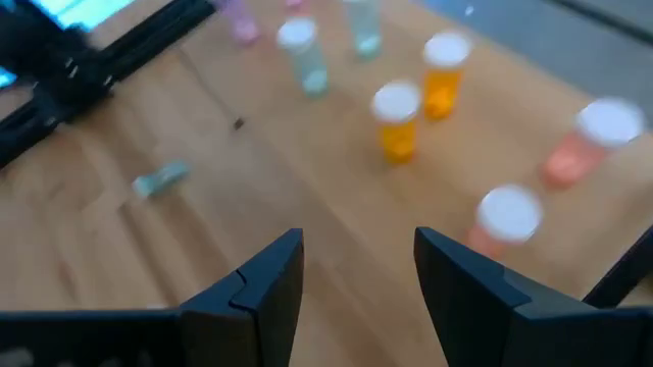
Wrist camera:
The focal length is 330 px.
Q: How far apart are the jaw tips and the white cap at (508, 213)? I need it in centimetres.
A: Close to 8.8 centimetres.
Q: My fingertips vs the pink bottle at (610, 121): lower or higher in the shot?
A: The fingertips are lower in the shot.
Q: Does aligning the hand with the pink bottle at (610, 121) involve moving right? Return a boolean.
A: true
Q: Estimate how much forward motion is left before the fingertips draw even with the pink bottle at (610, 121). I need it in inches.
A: Approx. 2.9 inches.
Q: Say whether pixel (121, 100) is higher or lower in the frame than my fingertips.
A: In the frame, pixel (121, 100) appears higher than the fingertips.
